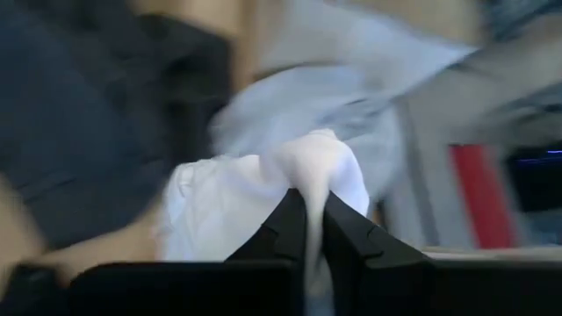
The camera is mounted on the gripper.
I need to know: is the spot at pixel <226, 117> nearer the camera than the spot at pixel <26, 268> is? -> no
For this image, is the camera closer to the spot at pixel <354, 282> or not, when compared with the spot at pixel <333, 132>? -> yes
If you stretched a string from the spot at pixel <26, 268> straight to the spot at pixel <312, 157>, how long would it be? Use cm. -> 35.0
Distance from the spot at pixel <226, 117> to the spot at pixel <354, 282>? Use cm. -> 37.2
